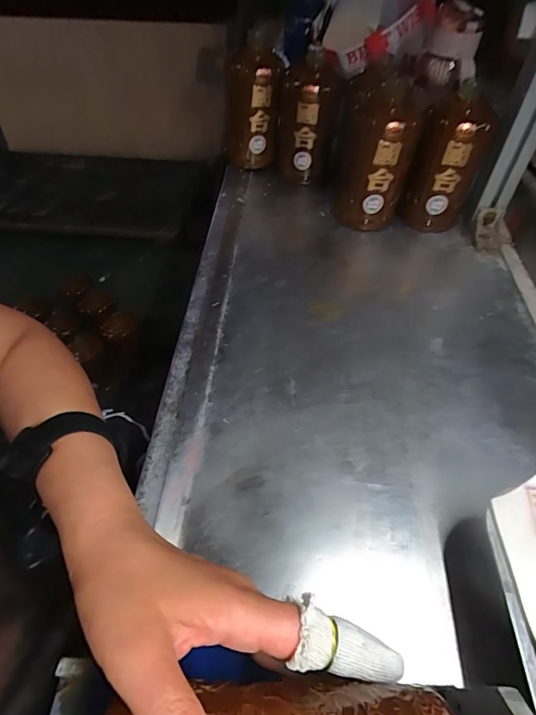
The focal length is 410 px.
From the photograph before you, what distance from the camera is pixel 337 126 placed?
1.987 ft

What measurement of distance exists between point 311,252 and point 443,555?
391mm

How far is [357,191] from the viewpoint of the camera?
1.902 feet

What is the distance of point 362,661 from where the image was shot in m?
0.19

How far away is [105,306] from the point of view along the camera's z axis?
1.13m

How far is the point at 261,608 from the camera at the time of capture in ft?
0.64

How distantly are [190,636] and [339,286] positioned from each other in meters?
0.42

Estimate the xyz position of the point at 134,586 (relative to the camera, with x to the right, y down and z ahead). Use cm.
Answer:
(-6.1, 10.5, 18.9)

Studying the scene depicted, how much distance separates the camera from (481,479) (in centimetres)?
37.0

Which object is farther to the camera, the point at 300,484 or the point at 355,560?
the point at 300,484

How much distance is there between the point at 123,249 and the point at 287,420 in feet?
4.78

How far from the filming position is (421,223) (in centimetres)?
60.2

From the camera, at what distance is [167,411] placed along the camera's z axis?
39.2 cm

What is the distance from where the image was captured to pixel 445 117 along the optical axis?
51.4 cm

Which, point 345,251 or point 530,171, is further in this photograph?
point 530,171

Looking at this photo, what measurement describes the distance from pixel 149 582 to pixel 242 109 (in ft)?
2.15

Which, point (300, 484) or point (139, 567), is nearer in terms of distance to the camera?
point (139, 567)

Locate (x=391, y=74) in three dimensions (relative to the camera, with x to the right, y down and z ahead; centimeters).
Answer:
(16.2, -37.1, 53.7)

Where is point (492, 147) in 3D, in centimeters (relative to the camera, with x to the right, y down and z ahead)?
(29.2, -27.3, 53.2)

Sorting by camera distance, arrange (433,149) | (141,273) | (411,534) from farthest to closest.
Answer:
(141,273) > (433,149) > (411,534)

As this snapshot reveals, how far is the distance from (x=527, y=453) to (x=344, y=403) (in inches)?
6.92

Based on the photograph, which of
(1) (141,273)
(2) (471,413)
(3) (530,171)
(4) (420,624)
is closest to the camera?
(4) (420,624)

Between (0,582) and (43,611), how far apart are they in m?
0.06
